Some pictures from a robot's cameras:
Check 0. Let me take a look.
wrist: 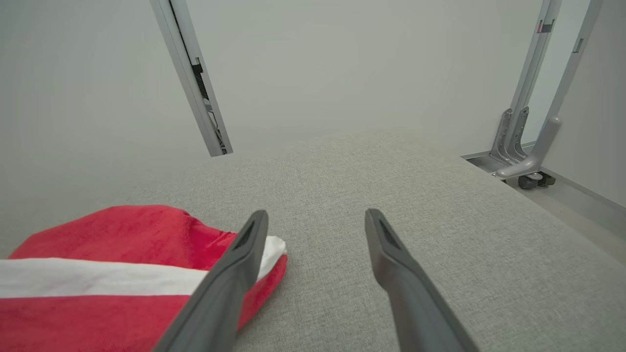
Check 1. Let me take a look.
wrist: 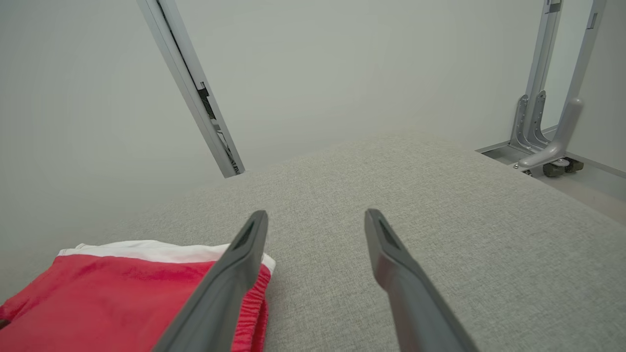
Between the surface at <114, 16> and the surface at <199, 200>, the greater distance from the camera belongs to the surface at <114, 16>.
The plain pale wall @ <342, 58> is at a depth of 57.2 cm.
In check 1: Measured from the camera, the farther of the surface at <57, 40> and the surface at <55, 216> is the surface at <55, 216>.
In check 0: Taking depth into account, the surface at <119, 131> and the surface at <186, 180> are 41.0 cm apart.
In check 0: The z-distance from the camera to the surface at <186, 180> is 34.0 cm.
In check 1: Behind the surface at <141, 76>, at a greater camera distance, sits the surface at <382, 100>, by 13.9 cm.
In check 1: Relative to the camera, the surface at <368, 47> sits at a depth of 57.2 cm.
